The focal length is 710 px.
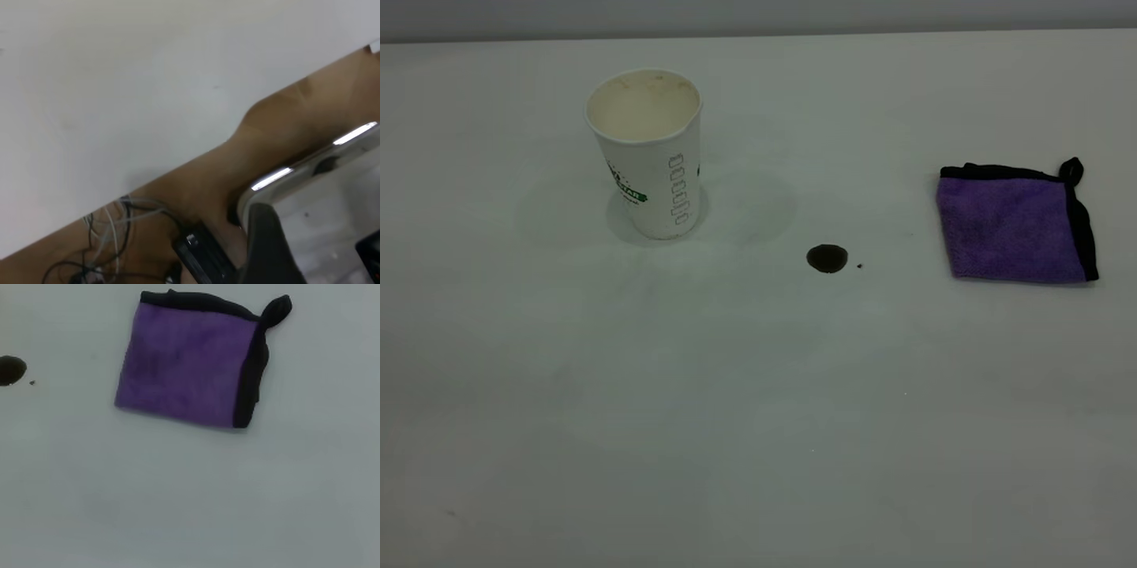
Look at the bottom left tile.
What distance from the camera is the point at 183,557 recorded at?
0.501 metres

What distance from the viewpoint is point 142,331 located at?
1.978ft

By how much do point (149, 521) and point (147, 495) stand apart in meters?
0.021

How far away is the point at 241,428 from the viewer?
1.832 feet

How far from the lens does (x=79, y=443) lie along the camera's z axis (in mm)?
553

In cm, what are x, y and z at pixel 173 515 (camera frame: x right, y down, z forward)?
(-1.2, 6.6, 51.8)

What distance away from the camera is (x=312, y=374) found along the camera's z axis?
0.587 metres

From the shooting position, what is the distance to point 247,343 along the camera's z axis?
1.944ft

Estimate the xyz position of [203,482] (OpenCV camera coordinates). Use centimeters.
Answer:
(1.0, 4.3, 53.3)

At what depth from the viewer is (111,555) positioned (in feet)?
1.647

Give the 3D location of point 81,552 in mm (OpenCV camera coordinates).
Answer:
(-77, 90, 503)

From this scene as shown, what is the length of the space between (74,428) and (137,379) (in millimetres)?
65

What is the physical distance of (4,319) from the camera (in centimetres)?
62.4

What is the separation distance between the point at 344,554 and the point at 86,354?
0.867ft

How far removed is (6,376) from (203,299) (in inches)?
7.10

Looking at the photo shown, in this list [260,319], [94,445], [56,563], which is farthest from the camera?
[260,319]

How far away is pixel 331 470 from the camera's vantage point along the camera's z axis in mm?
539

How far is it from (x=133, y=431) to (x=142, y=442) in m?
0.013

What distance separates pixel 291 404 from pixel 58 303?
8.89 inches

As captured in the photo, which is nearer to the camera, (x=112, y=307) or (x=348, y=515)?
(x=348, y=515)

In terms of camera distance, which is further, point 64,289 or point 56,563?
point 64,289

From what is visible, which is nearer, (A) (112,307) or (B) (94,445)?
(B) (94,445)

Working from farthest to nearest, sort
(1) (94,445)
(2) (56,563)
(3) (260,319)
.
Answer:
(3) (260,319) → (1) (94,445) → (2) (56,563)
